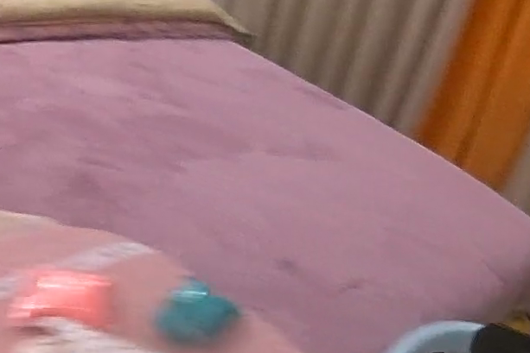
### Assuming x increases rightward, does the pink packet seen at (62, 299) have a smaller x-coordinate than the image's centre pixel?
Yes.

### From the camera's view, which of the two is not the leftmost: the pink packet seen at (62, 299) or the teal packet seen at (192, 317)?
The teal packet.

